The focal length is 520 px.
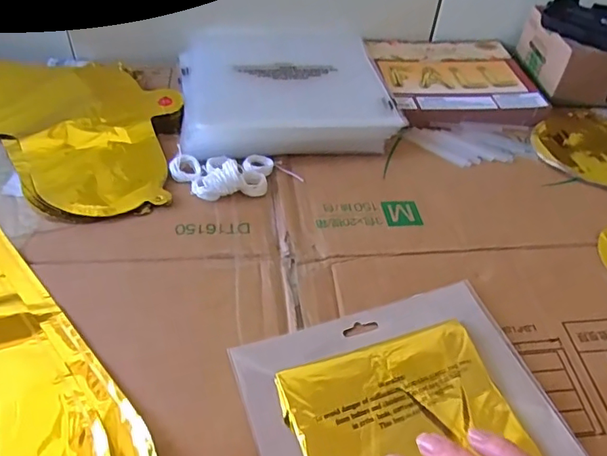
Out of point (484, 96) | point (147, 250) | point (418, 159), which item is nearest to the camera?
point (147, 250)

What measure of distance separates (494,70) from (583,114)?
119 millimetres

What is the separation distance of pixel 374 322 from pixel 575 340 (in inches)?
6.11

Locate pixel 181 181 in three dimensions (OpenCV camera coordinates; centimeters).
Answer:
(-11.6, -4.4, 48.9)

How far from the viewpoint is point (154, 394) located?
34.1 centimetres

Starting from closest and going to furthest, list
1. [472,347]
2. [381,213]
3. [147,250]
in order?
1. [472,347]
2. [147,250]
3. [381,213]

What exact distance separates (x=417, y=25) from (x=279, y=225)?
1.372 feet

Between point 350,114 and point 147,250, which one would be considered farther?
point 350,114

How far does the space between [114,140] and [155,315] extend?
217 millimetres

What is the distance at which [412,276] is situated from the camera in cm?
42.2

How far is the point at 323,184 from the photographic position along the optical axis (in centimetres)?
50.2

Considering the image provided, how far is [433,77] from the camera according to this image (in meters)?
0.630

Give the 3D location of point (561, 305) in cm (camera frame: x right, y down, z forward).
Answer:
(20.8, 6.2, 41.6)

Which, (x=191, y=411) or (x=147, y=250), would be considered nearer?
(x=191, y=411)

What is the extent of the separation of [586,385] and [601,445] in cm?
4.2

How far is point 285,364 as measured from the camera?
360mm

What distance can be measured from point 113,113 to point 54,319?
25.5 cm

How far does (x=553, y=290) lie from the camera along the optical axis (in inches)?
16.77

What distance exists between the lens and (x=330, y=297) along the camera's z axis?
405 millimetres

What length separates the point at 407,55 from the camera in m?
0.665

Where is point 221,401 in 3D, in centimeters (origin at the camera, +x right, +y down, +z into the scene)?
(-5.4, 11.4, 34.1)

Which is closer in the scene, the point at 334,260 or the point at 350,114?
the point at 334,260

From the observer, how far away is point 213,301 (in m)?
0.397
